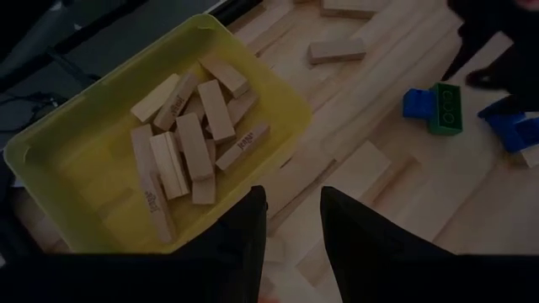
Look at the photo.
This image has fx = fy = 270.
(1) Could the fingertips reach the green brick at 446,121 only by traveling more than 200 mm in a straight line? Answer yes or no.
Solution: Yes
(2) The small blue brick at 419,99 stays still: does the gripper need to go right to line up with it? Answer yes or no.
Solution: Yes
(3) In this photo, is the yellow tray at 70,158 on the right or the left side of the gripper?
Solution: left
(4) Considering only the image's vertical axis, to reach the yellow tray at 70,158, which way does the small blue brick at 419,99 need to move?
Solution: down
